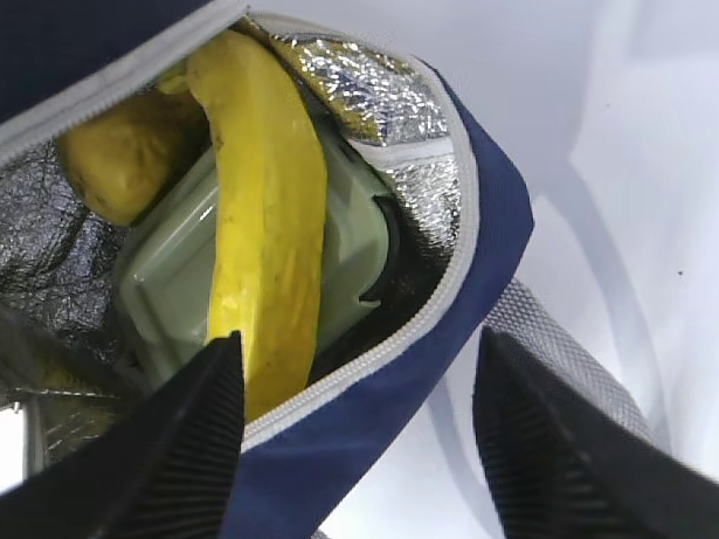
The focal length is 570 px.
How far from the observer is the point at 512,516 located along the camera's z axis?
101 millimetres

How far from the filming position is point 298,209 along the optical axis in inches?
8.11

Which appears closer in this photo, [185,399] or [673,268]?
[185,399]

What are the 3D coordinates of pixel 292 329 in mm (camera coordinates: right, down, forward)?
(-24, 21, 205)

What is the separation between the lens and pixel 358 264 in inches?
8.78

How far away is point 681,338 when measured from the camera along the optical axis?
0.227m

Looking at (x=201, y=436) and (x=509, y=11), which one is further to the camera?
(x=509, y=11)

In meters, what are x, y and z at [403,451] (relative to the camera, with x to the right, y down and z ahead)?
(0.021, 0.088, 0.281)

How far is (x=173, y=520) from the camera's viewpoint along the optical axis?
82 millimetres

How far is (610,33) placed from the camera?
245 millimetres

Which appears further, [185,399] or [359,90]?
[359,90]

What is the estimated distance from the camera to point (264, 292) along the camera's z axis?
0.645 feet

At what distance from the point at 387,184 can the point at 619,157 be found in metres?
0.101

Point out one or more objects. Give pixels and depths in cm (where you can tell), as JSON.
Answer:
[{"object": "banana", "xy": [267, 216], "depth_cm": 19.8}, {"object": "lunch box", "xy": [353, 243], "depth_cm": 22.3}, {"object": "pear", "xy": [126, 151]}, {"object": "lunch bag", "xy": [476, 216]}]

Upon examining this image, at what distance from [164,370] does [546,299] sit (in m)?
0.177

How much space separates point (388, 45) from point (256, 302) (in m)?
0.174

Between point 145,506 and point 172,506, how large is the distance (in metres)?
0.011

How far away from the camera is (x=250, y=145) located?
202mm
